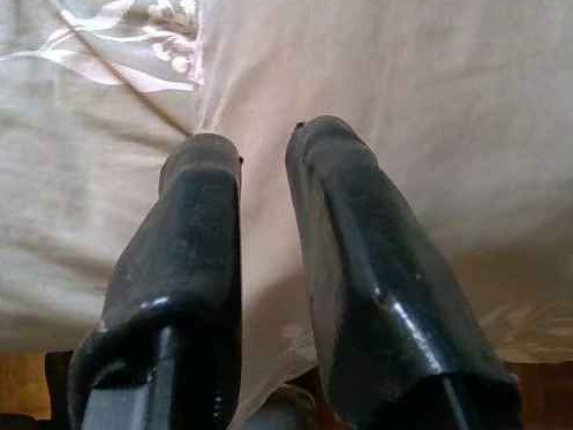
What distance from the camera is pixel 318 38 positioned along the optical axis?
0.143 metres

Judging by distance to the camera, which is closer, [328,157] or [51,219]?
[328,157]

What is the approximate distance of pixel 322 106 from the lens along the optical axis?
0.472 feet

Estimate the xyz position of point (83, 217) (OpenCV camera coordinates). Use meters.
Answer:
(-0.116, 0.001, 0.254)

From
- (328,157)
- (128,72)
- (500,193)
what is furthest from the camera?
(128,72)

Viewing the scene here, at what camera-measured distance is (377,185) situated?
7.2 cm

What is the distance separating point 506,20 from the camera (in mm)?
135

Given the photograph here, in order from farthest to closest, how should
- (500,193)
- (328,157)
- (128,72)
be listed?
(128,72), (500,193), (328,157)

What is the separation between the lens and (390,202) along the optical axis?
0.069 m

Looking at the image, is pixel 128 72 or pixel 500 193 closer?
pixel 500 193

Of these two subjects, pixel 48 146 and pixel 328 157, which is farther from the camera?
pixel 48 146

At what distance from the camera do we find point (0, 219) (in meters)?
0.254

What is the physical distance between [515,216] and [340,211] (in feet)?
0.312

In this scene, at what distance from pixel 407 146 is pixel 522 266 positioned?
0.187 feet

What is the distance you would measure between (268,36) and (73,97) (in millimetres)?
157

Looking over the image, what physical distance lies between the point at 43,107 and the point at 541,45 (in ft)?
0.814

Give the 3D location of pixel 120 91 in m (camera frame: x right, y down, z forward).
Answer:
(-0.095, -0.070, 0.254)

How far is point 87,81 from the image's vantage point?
0.841ft

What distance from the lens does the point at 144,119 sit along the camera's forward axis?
252mm

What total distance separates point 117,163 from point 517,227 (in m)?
0.202

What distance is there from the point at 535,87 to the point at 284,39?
7.6 cm

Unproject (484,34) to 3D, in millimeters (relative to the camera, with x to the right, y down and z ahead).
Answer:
(57, -52, 135)

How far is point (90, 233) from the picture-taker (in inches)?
9.99
